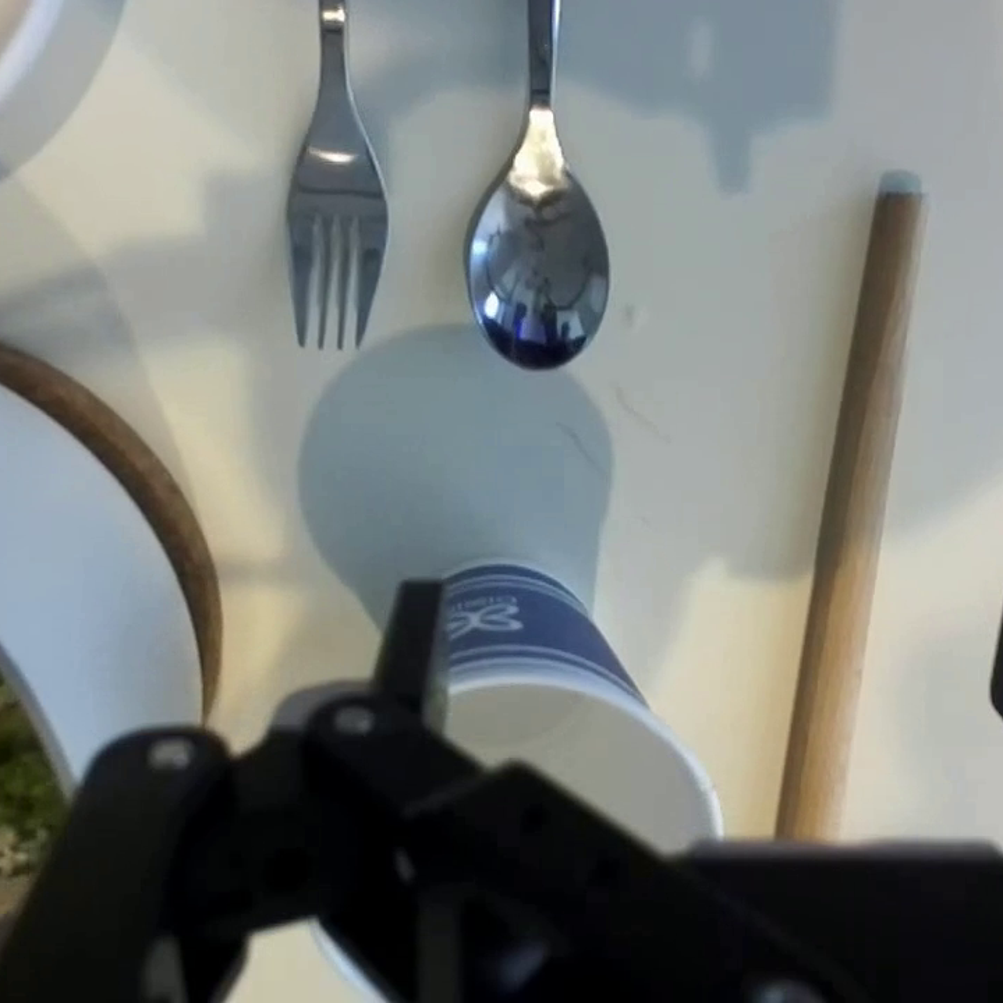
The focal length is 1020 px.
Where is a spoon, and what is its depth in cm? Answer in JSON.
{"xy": [535, 255], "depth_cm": 27.3}
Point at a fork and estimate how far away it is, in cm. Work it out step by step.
Position in the image: (336, 211)
Endpoints: (293, 174), (379, 174)
Apparent size = 379 - 293 = 86 px
Actual size ≈ 2.3 cm
Distance from the camera = focal length · actual size / apparent size = 1020 · 2.3 / 86 = 27.3 cm
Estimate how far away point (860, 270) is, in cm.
29.6
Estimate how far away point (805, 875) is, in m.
0.093
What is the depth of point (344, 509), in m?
0.307
